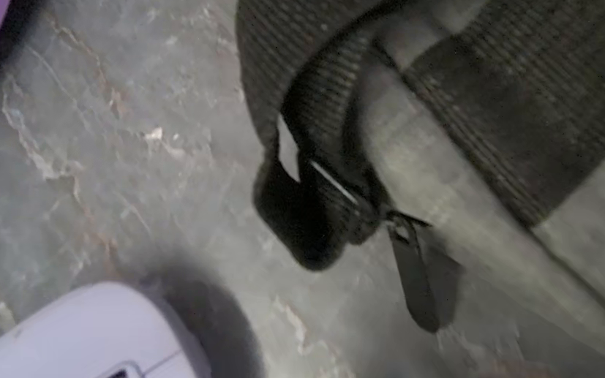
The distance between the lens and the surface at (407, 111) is 0.086 m.
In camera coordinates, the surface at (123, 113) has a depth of 0.163 m.
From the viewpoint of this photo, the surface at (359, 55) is 0.086 m away.
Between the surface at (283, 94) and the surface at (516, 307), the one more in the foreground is the surface at (283, 94).
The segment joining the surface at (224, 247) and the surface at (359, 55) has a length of 0.077 m.
